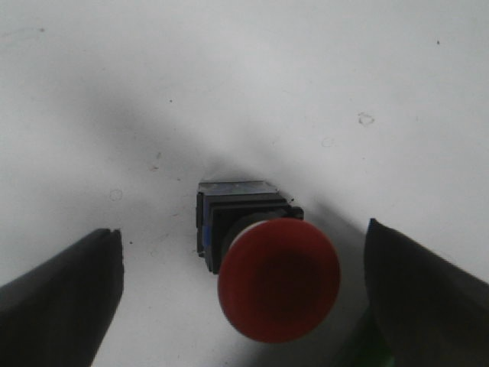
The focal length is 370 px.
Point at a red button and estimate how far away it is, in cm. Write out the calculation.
Pixel: (279, 284)
Edge pixels: (222, 309), (335, 253)
Apparent span = sqrt((335 - 222)^2 + (309 - 253)^2) = 126 px
Actual span: about 3.8 cm
Depth = focal length * actual span / apparent span = 370 * 3.8 / 126 = 11.2 cm
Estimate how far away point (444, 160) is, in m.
0.210
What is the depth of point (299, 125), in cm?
18.6
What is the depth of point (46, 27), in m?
0.153
